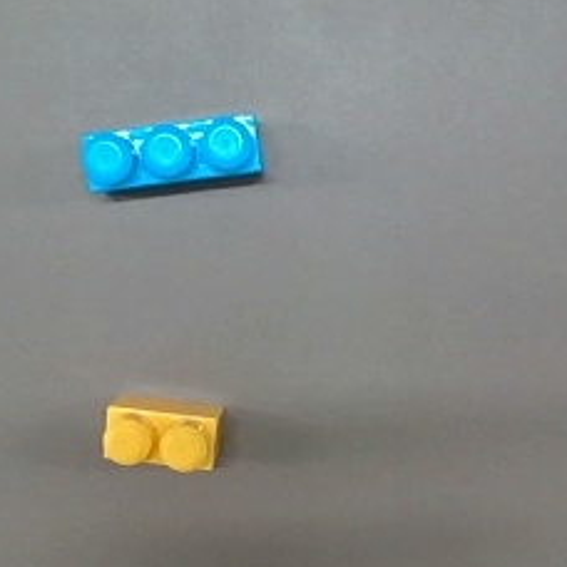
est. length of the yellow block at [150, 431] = 65 mm
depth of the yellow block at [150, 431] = 537 mm
